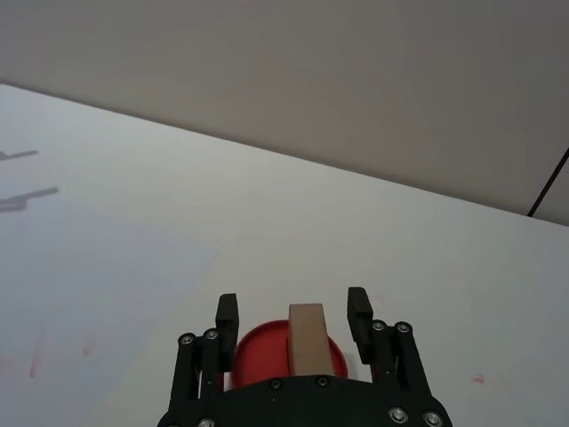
how far is the spot at (186, 278) from the spot at (310, 57) in real life
Tell me briefly.
roughly 24.6 centimetres
How far is the spot at (115, 318) to the spot at (452, 89)? Tell me briefly.
I'd say 33.2 centimetres.
The spot at (536, 177) — depth? Tell me briefly.
Its depth is about 33.8 centimetres.
how far away is the spot at (536, 177) from the spot at (561, 240)
Tell me briefly.
6.4 centimetres or so.
